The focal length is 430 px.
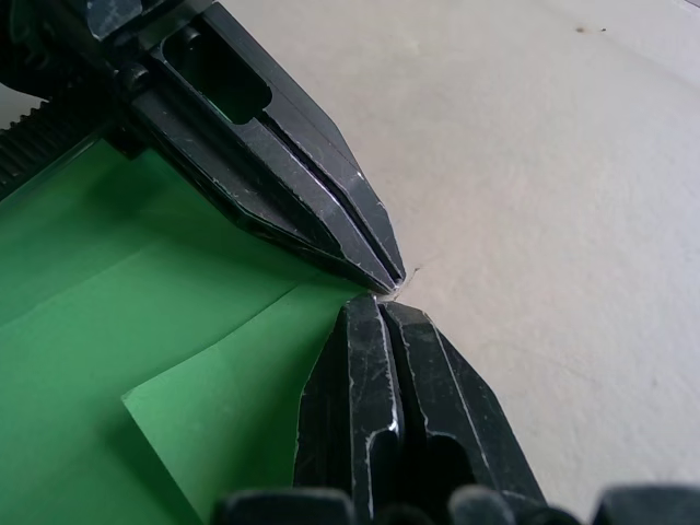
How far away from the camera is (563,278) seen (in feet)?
0.368

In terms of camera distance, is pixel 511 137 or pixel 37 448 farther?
pixel 511 137

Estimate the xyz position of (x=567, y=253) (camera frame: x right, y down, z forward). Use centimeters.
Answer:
(5.9, -0.2, 11.6)

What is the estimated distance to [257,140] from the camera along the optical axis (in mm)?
92

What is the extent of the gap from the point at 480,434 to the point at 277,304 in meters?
0.059

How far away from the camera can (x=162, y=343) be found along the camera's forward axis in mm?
98

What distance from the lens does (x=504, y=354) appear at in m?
0.101

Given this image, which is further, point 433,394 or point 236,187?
point 236,187

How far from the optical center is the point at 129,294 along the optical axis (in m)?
0.104

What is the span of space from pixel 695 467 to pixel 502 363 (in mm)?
43

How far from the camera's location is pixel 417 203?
0.124 meters

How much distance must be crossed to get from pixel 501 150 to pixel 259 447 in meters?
0.111

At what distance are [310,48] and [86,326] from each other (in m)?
0.123

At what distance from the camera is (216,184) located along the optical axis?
0.091 metres

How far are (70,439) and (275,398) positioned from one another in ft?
0.140

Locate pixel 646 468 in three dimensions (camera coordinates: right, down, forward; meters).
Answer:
(0.063, 0.044, 0.089)

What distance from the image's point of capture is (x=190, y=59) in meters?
0.096

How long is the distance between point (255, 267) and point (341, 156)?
35 mm

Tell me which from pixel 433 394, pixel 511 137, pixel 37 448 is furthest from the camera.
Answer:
pixel 511 137

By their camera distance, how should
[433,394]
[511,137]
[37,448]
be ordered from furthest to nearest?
[511,137]
[37,448]
[433,394]

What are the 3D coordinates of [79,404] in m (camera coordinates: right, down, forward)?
(-0.058, 0.031, 0.090)

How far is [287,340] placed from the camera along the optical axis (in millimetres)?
99

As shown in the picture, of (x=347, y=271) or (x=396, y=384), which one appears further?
(x=347, y=271)
